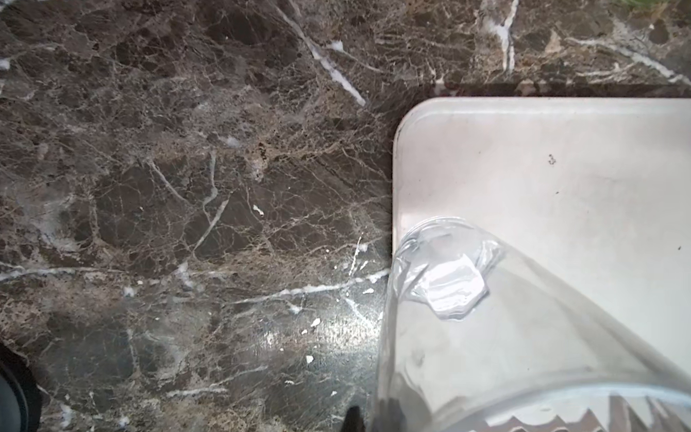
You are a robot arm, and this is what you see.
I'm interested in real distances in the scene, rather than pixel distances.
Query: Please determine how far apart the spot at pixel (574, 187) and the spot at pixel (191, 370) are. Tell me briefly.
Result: Just about 13.3 inches.
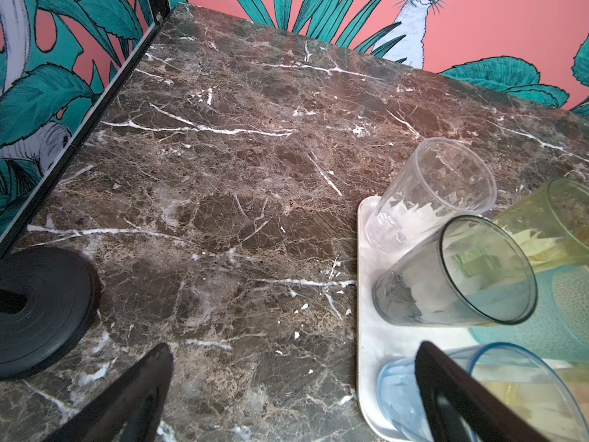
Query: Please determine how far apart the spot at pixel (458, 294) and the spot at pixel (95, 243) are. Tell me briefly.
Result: Just about 14.4 inches.
